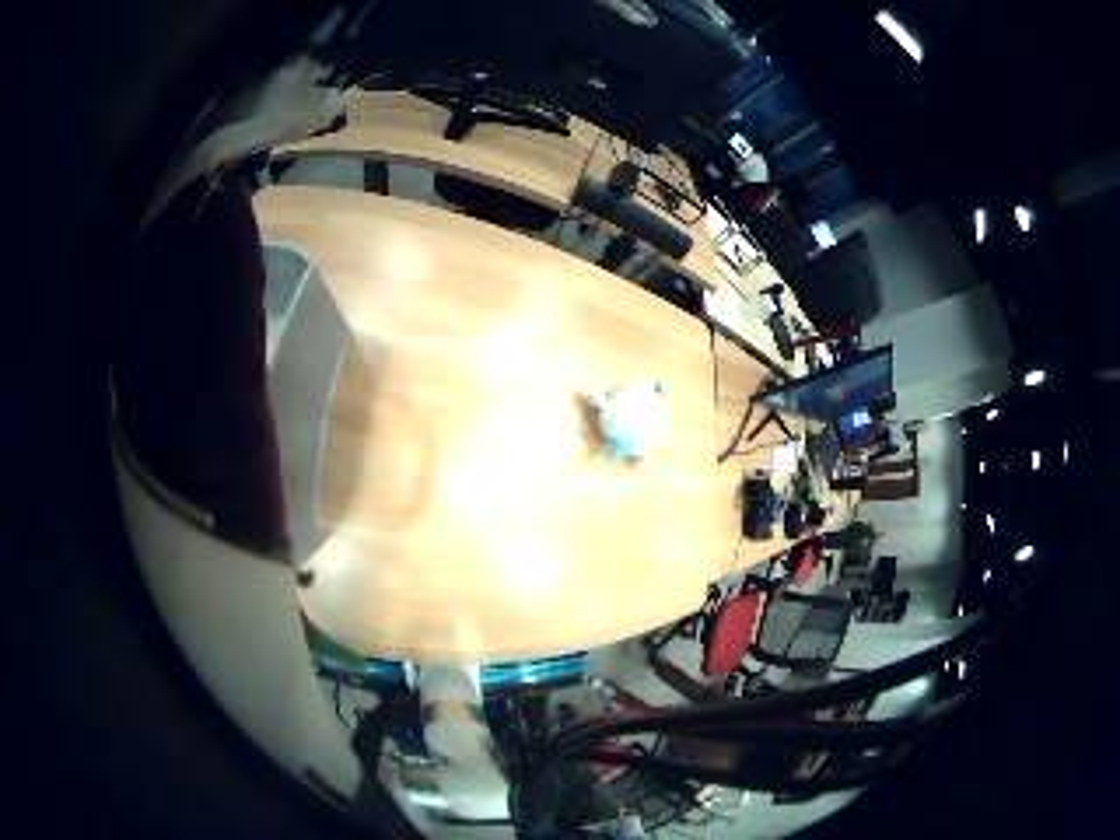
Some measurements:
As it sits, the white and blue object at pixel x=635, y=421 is 0.095 meters tall.
